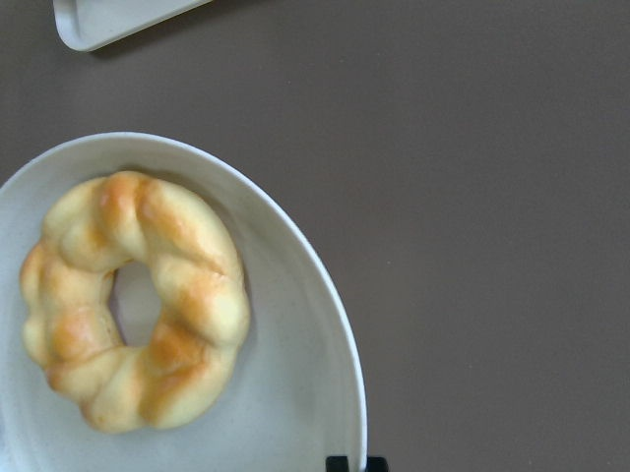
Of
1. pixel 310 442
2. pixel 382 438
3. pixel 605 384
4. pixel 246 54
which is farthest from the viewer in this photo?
pixel 246 54

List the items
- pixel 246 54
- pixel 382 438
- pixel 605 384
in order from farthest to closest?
pixel 246 54 > pixel 382 438 > pixel 605 384

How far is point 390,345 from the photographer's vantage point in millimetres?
309

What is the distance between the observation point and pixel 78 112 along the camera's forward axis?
0.406 meters

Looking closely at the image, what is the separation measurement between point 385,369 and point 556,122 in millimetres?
189

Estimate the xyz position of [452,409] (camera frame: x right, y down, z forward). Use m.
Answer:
(0.088, 0.114, 0.296)

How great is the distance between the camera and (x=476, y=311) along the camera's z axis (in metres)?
0.288

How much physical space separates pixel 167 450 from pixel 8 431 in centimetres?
8.6

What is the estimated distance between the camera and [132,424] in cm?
20.9

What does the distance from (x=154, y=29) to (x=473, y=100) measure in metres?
0.261

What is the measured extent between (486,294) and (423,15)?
18.3 cm

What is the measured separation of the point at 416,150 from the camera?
0.977 feet

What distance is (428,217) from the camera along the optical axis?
11.67 inches

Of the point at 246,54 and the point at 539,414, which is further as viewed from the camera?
the point at 246,54

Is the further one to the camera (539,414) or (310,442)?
(539,414)

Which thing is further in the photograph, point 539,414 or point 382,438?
point 382,438

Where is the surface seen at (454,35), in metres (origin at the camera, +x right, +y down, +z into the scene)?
(0.087, -0.125, 0.287)

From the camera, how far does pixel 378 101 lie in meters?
0.306

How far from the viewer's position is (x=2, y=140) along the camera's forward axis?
44.5 centimetres

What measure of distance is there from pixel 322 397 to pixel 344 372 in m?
0.015

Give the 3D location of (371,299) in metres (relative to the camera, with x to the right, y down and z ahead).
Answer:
(0.038, 0.045, 0.313)

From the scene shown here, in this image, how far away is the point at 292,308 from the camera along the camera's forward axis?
0.195 metres

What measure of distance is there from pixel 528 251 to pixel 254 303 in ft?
0.570
